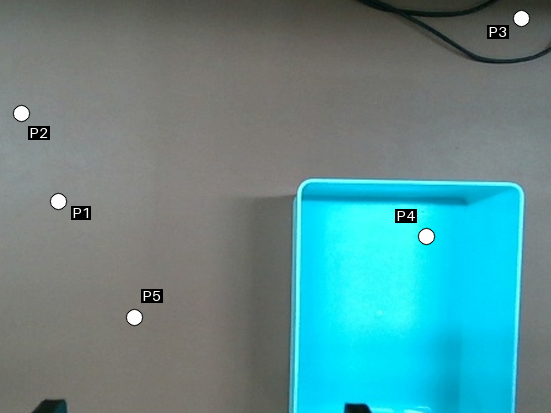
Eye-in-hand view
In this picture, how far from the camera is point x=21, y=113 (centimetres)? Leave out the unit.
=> 56.6
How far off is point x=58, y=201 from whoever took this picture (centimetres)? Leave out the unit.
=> 56.5
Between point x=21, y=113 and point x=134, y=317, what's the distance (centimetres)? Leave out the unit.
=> 28.9
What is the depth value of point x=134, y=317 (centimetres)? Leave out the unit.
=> 56.7
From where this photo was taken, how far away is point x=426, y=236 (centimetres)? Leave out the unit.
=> 60.9
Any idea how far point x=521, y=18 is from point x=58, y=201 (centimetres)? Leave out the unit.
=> 62.7
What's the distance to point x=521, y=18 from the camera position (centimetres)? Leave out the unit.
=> 63.6
